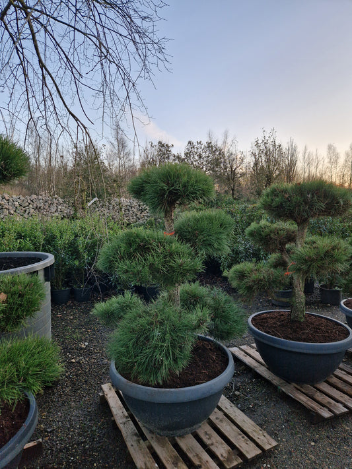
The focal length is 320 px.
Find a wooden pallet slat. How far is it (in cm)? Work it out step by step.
Pixel: (282, 384)
Edges: (231, 348), (331, 417)
Span in the image = √((331 - 231)² + (417 - 348)²) = 121 px
True span ≈ 98.3 cm
Distance from the camera = focal length · true span / span in the image = 320 · 98.3 / 121 = 260.0 cm
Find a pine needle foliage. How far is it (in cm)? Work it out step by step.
Pixel: (148, 258)
Edges: (100, 253), (201, 265)
Span in the image = √((201 - 100)² + (265 - 253)²) = 102 px
True span ≈ 61.9 cm
Distance from the camera = focal length · true span / span in the image = 320 · 61.9 / 102 = 194.2 cm
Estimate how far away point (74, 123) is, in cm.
248.5
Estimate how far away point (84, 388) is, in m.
2.780
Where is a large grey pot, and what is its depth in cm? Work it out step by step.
Pixel: (174, 400)
Edges: (129, 407), (221, 394)
Span in the image = √((221 - 129)² + (407 - 394)²) = 93 px
True span ≈ 55.4 cm
Distance from the camera = focal length · true span / span in the image = 320 · 55.4 / 93 = 190.6 cm
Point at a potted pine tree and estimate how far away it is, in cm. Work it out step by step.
Pixel: (168, 316)
Edges: (160, 167), (174, 435)
Span in the image = √((174 - 160)² + (435 - 167)²) = 268 px
True span ≈ 162.5 cm
Distance from the camera = focal length · true span / span in the image = 320 · 162.5 / 268 = 194.0 cm
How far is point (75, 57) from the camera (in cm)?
242.2
